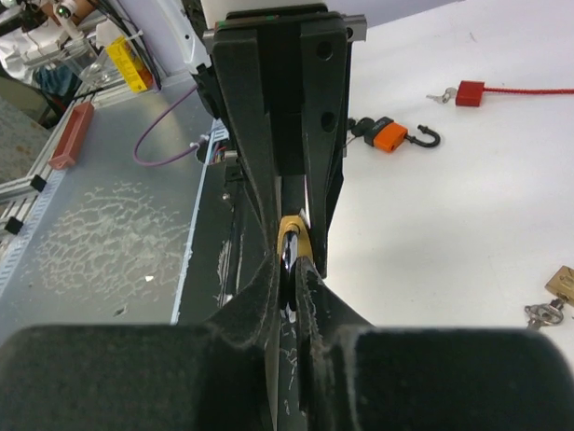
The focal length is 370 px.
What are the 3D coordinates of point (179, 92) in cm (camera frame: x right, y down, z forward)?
(-23.2, -26.4, 78.9)

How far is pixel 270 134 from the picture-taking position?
0.598 feet

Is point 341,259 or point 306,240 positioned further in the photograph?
point 341,259

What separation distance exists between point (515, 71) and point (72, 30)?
1.341m

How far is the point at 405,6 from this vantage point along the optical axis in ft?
2.378

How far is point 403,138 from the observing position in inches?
19.32

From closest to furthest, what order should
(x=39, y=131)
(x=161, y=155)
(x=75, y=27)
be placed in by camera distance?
(x=161, y=155) → (x=75, y=27) → (x=39, y=131)

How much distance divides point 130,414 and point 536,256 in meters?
0.411

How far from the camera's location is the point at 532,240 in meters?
0.361

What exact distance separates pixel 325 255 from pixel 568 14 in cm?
62.2

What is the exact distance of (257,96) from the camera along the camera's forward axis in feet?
0.572

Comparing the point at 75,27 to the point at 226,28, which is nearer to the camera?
the point at 226,28

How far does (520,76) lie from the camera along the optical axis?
49.6 centimetres

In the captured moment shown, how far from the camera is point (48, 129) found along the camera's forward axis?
2.472m

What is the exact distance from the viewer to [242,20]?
6.72 inches

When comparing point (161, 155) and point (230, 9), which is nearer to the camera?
point (230, 9)

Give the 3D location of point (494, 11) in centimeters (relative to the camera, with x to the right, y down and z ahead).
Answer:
(34.7, -34.1, 60.2)

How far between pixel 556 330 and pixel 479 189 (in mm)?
167

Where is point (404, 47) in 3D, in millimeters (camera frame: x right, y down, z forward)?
(203, -289, 622)

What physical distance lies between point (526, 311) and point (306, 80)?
29.7cm

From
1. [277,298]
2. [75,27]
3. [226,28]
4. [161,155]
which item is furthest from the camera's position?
[75,27]

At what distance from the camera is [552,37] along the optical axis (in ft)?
1.711

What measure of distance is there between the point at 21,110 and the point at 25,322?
93.41 inches
